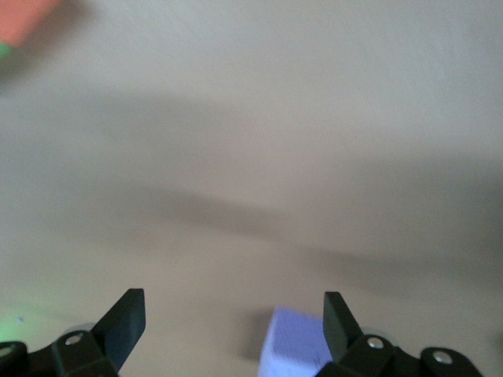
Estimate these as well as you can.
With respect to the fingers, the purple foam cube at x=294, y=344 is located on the right.
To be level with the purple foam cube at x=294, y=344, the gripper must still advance 9.7 centimeters.
